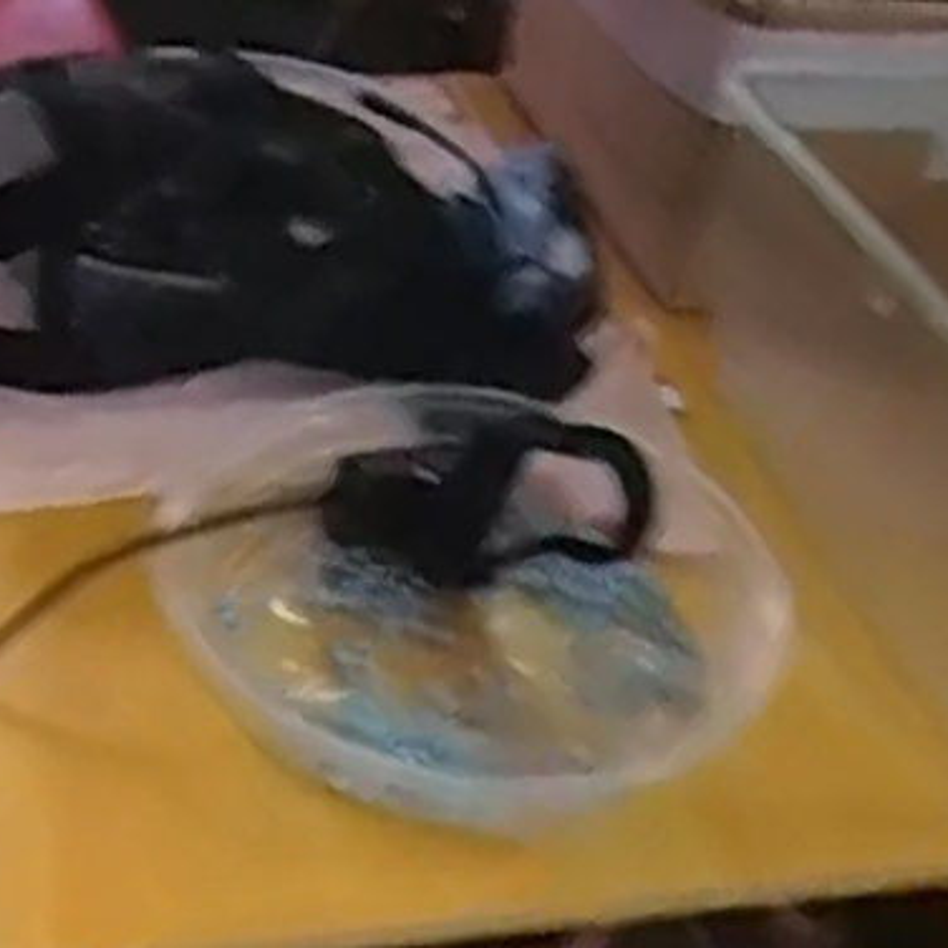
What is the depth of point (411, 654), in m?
0.659
